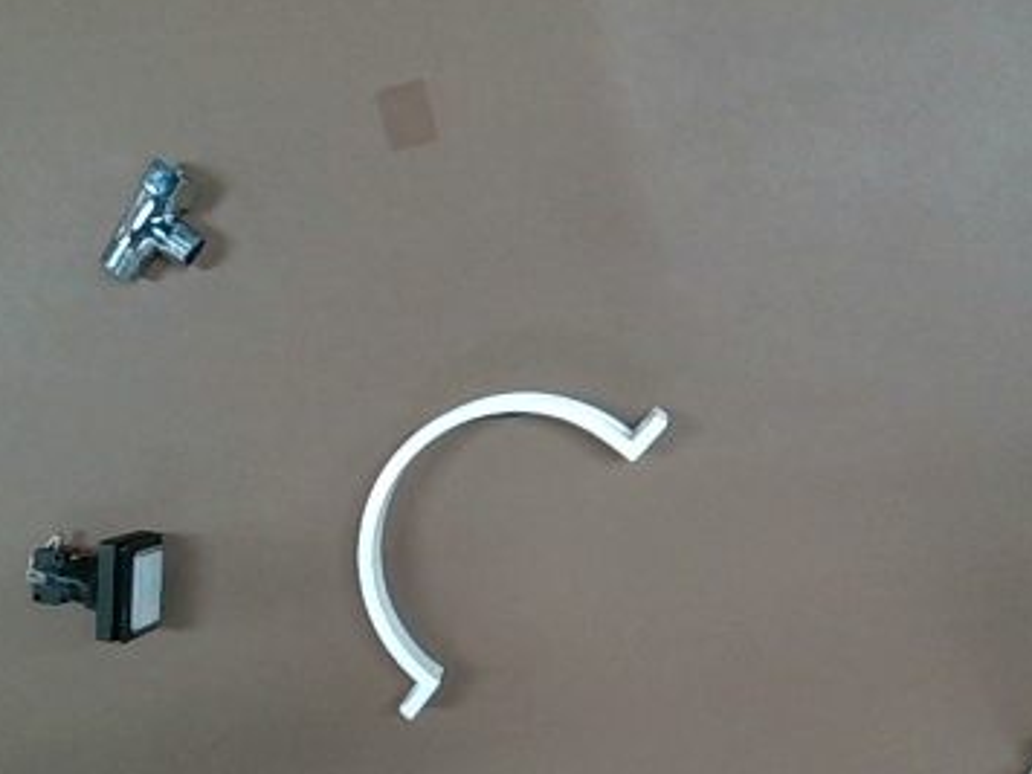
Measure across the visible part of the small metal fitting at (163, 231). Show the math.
Physical span ~ 3.6 cm
Endpoints: (127, 213), (197, 248)
Span in pixels = sqrt((197 - 127)**2 + (248 - 213)**2) = 78 px
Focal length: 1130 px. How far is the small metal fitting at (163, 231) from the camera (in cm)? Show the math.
Depth = focal length * physical span / span in pixels = 1130 * 3.6 / 78 = 52.2 cm
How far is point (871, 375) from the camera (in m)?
0.56
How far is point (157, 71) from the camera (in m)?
0.54
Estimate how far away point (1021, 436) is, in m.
0.56
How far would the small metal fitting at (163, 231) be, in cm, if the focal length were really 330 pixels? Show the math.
Depth = focal length * physical span / span in pixels = 330 * 3.6 / 78 = 15.2 cm
